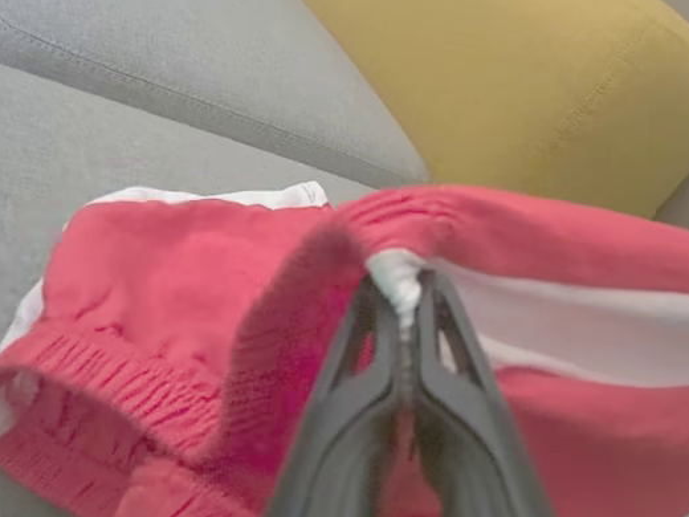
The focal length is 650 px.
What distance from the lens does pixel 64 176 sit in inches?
12.79

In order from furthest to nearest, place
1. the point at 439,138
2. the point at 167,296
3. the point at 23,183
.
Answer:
the point at 439,138
the point at 23,183
the point at 167,296

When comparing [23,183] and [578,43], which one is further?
[578,43]

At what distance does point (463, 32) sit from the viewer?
0.920 m

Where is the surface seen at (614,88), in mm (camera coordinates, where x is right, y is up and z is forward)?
(328, 207, 753)

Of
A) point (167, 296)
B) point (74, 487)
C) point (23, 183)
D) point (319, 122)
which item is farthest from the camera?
point (319, 122)

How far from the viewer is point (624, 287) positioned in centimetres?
13.1

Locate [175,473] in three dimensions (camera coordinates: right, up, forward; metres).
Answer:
(-0.042, -0.054, 0.168)

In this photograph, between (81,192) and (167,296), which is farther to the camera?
(81,192)

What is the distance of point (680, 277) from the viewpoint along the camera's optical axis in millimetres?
139

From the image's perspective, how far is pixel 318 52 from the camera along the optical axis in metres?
0.906

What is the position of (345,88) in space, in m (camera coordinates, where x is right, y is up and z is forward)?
(0.003, 0.222, 0.843)

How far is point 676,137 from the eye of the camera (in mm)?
829

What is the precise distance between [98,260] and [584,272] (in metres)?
0.160

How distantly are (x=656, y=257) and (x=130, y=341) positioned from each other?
149 millimetres

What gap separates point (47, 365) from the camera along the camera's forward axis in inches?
7.22

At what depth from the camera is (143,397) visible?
0.176 metres

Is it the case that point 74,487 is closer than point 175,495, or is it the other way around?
point 175,495

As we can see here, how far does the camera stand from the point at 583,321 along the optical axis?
129 millimetres

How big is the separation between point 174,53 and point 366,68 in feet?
1.679

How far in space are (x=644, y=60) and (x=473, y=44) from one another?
243 millimetres

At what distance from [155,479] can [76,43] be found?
1.623 ft

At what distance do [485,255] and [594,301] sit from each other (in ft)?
0.101
